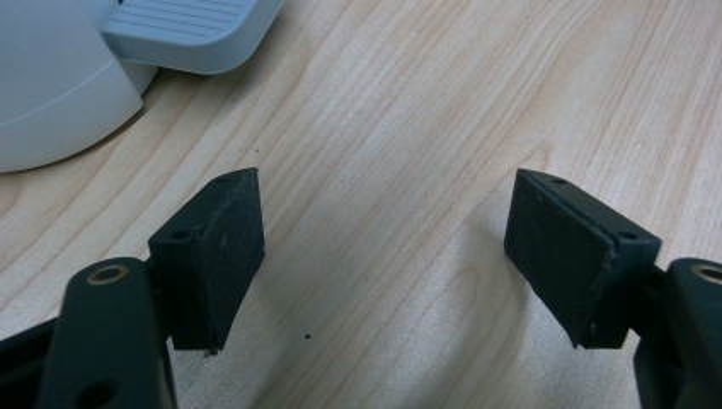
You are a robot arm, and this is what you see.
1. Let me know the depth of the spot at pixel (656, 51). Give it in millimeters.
~139 mm
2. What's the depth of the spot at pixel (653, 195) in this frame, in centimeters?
~11.3 cm
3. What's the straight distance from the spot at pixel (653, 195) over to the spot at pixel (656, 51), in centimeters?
~6.5 cm
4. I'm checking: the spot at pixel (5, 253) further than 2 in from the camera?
yep
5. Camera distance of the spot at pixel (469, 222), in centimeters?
~10.8 cm
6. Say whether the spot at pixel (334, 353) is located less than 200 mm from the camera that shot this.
yep
